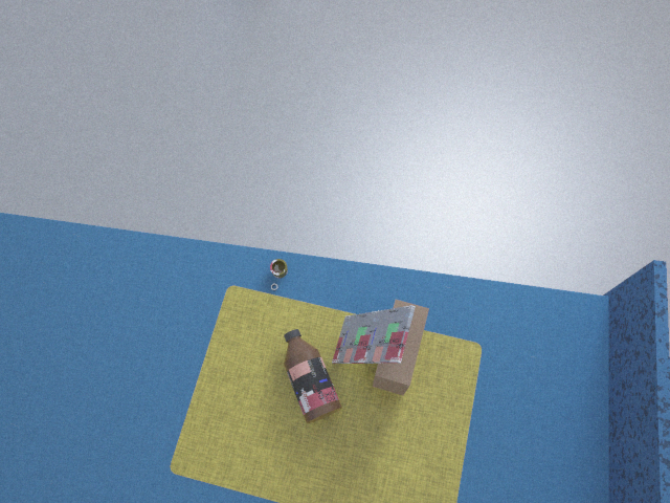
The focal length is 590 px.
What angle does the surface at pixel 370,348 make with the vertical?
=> around 30°
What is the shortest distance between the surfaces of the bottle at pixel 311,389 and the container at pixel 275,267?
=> around 118mm
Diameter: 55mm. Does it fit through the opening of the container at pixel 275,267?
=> no
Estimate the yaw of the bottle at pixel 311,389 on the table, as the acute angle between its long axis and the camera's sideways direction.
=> around 67°
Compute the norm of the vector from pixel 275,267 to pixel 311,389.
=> around 266mm
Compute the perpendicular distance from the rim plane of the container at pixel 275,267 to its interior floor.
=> around 20mm
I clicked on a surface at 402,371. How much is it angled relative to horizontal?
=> around 0°
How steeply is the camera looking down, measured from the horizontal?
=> around 70°
